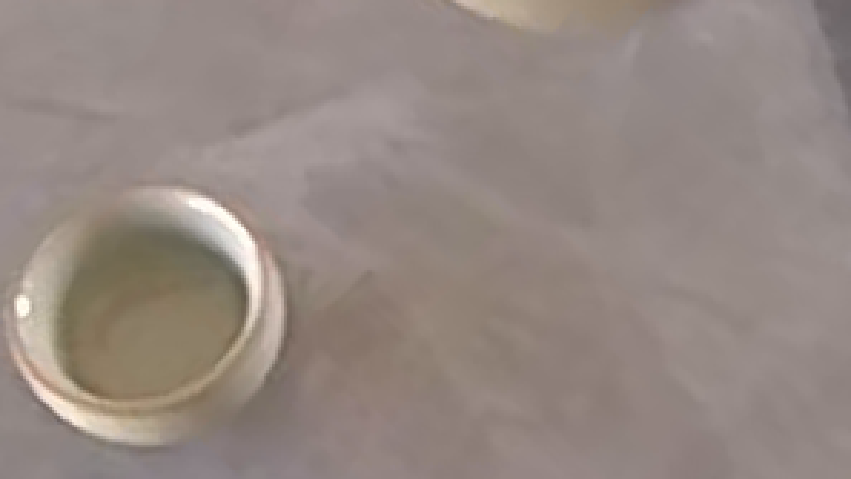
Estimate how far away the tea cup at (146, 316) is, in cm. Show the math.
Edges: (5, 316), (287, 316)
True span ≈ 6.6 cm
Span in pixels = 287 - 5 = 282 px
Focal length ≈ 2040 px
Distance = focal length × true span / span in pixels = 2040 × 6.6 / 282 = 47.7 cm
